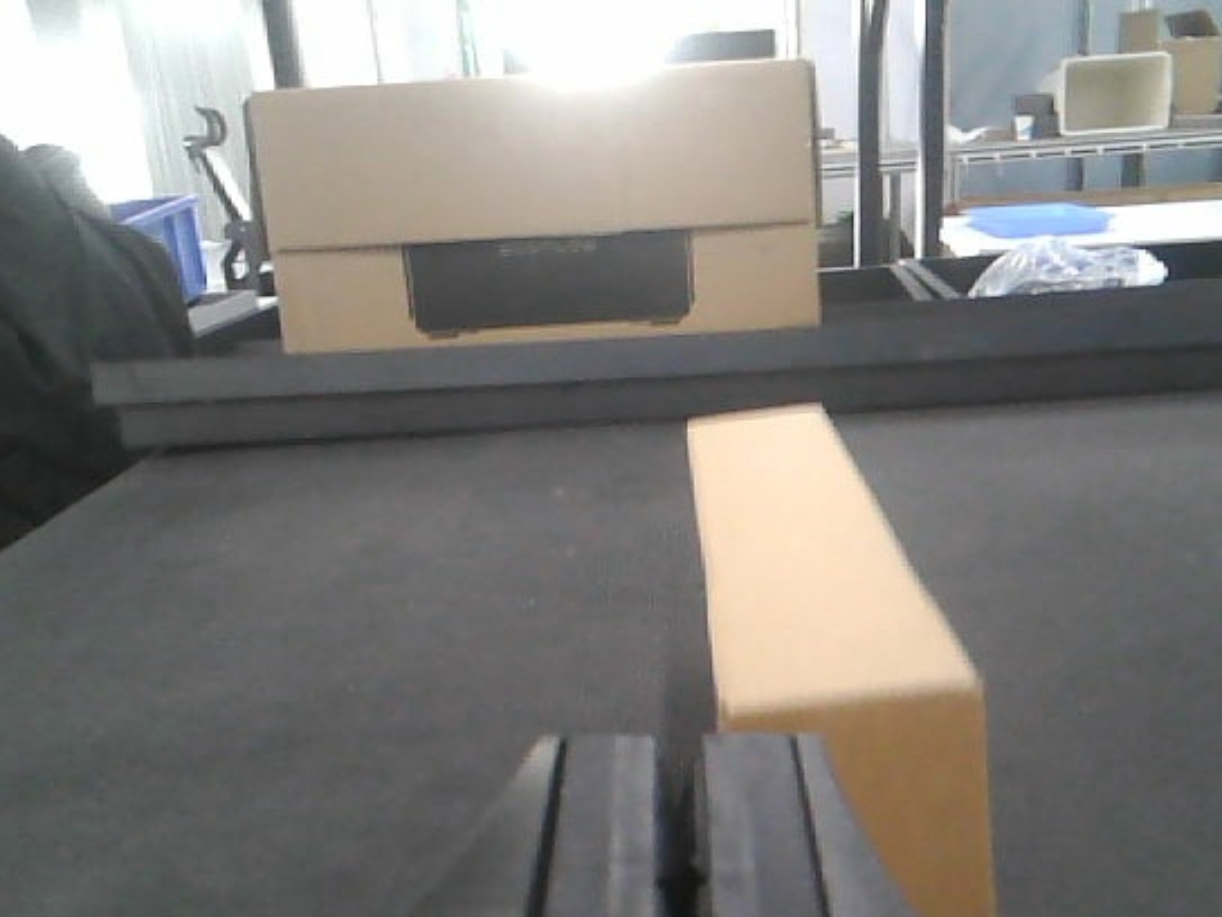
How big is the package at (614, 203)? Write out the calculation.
True span ≈ 47.2 cm
Opposite edges: (268, 224), (815, 191)
Span in pixels = √((815 - 268)² + (224 - 191)²) = 548 px
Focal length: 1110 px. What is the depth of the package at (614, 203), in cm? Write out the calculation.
Depth = focal length · true span / span in pixels = 1110 · 47.2 / 548 = 95.6 cm
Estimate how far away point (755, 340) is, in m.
0.96
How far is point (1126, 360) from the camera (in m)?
0.96
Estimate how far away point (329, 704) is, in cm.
55.3
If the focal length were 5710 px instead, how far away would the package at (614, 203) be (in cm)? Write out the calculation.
Depth = focal length · true span / span in pixels = 5710 · 47.2 / 548 = 491.8 cm
